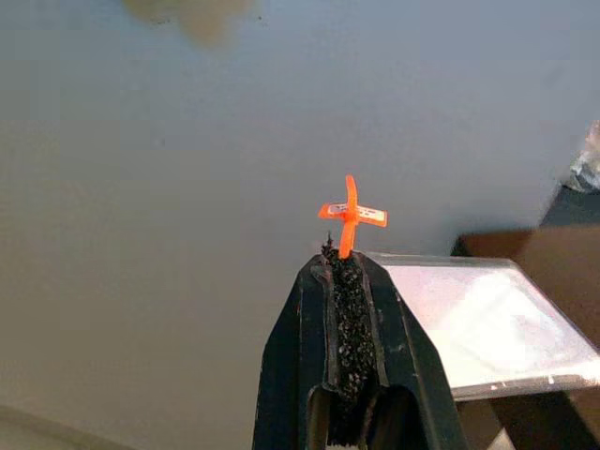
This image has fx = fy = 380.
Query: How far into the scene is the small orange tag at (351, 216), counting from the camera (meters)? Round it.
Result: The small orange tag at (351, 216) sits about 0.11 meters away.
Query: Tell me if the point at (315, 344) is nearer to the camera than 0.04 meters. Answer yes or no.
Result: no
